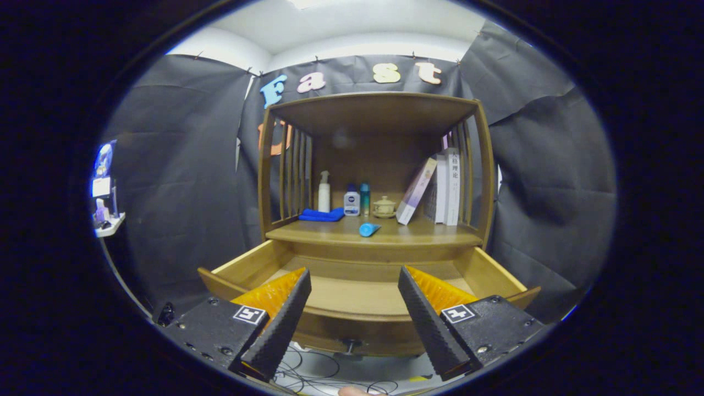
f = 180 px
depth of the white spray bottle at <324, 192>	662 mm
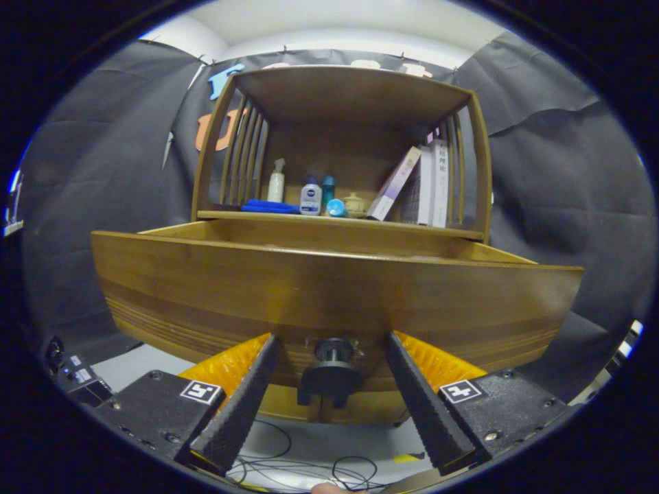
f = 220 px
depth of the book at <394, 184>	496 mm
